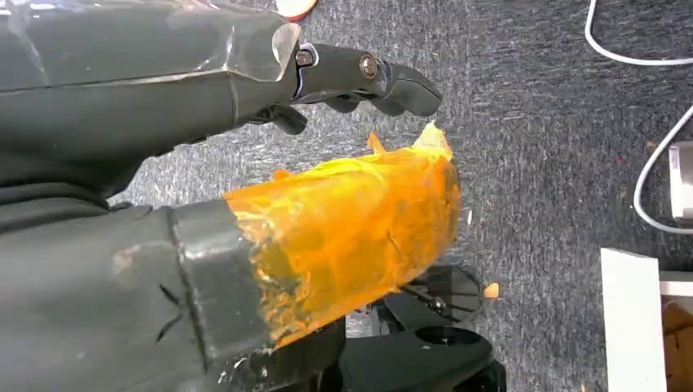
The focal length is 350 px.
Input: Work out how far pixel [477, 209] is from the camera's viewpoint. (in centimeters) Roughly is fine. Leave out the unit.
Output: 63
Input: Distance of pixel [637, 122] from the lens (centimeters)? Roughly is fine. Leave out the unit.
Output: 55
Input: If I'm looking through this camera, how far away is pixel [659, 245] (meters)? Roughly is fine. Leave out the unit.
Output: 0.53
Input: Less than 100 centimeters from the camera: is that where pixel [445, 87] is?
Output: yep
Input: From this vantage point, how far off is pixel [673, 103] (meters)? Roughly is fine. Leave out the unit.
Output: 0.53
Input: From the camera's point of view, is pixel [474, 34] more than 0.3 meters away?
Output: yep
